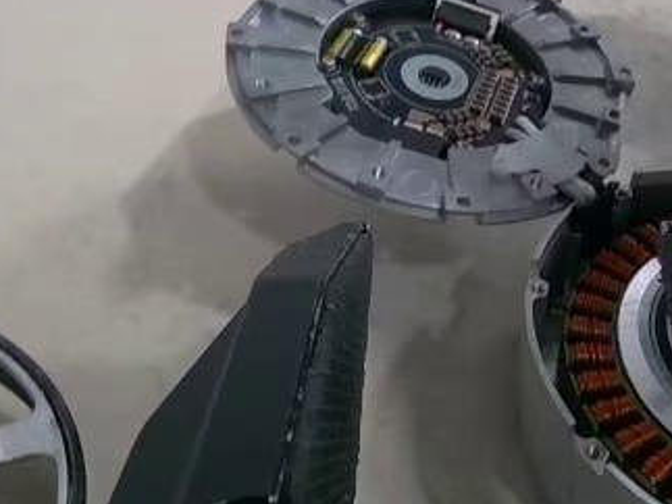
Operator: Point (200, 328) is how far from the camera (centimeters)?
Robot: 17.5
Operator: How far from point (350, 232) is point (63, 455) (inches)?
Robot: 2.2
